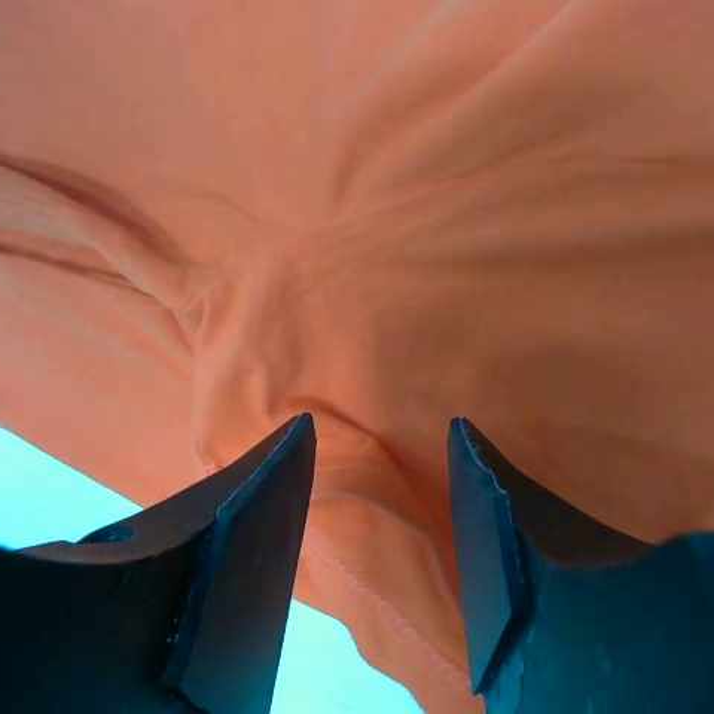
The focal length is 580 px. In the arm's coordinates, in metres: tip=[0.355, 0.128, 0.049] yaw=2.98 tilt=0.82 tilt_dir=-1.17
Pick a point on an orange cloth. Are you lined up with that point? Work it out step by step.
Orange cloth: at (577, 226)
Where the gripper would land if it went straight down: (436, 401)
Offset right in the image ≈ 0.039 m
Offset up in the image ≈ 0.051 m
Image right, in the arm's axes = (cos(yaw), sin(yaw)) = (cos(2.98), sin(2.98)) = (-0.987, 0.161)
Image up, in the arm's axes = (-sin(yaw), cos(yaw)) = (-0.161, -0.987)
Move = offset right × image right + offset up × image up = 0.039 × (-0.987, 0.161) + 0.051 × (-0.161, -0.987) = (-0.047, -0.044) m
Target = tip + move = (0.355, 0.128) + (-0.047, -0.044) = (0.308, 0.084) m
Length of the move = √((-0.047)² + (-0.044)²) = 0.064 m
Lined up (within 0.02 m)? 0.064 ≥ 0.02, so no
